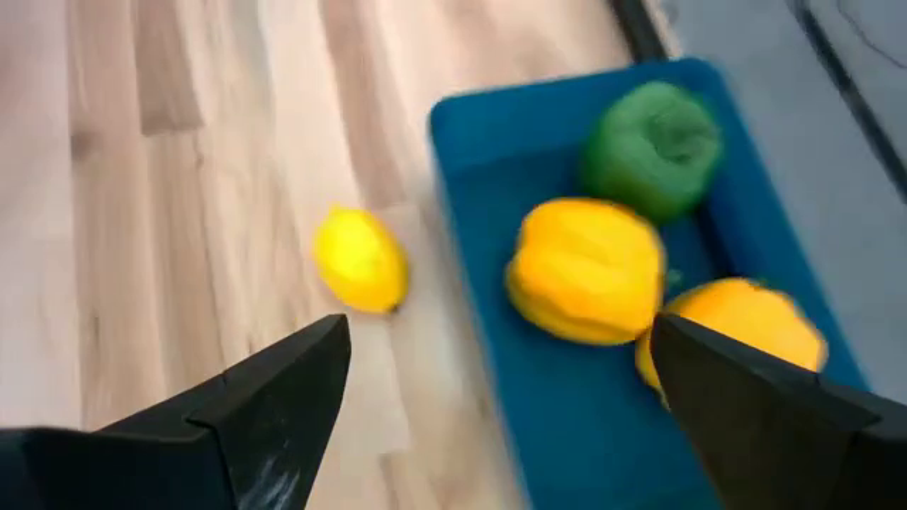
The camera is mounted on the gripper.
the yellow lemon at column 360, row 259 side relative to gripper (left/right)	Left
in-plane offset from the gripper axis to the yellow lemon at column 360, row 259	6.5 cm left, then 3.2 cm down
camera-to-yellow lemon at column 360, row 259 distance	25.0 cm
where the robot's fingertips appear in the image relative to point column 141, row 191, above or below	Below
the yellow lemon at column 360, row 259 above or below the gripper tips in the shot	Above
